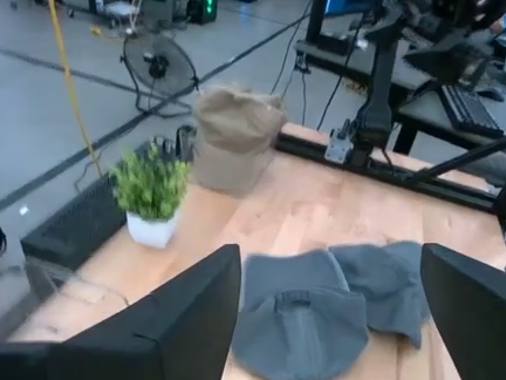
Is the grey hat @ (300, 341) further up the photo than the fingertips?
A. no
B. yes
A. no
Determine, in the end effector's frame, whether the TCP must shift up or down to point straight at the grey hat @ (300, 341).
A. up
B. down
B. down
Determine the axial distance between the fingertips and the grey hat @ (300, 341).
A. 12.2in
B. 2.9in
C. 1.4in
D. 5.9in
A. 12.2in
